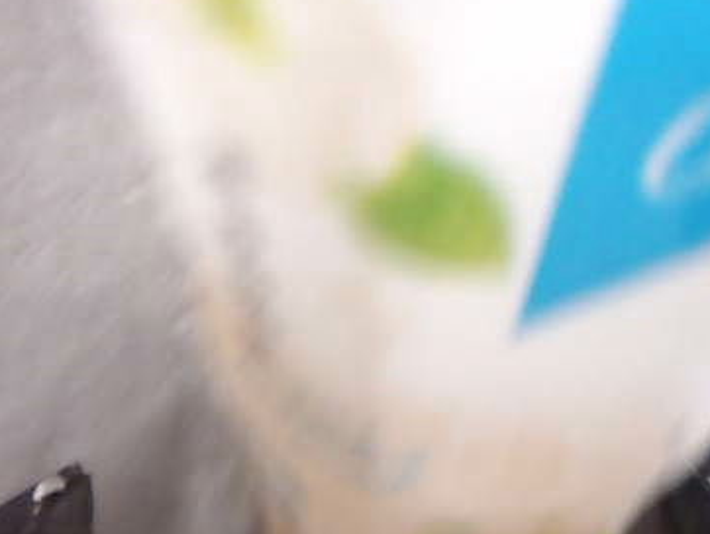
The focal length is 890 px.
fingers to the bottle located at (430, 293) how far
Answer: Close to 2.4 inches.
